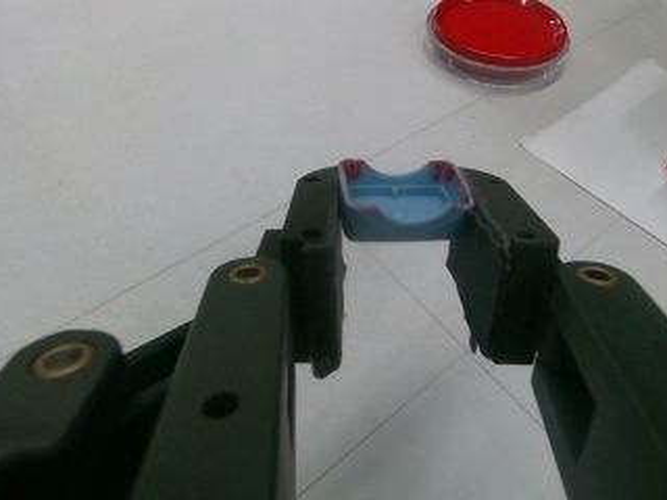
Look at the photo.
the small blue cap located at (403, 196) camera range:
84 mm
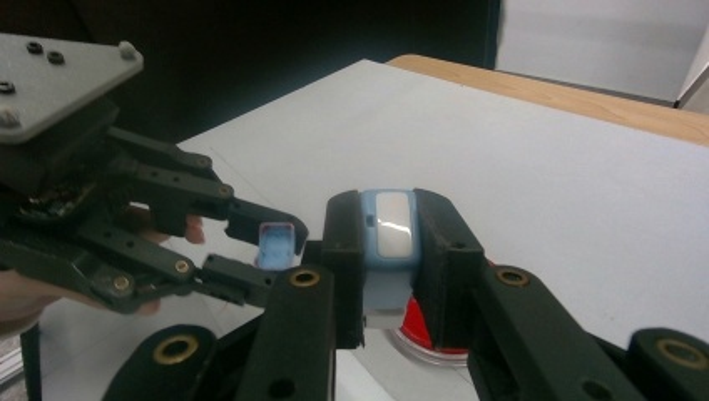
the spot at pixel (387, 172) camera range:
353 mm
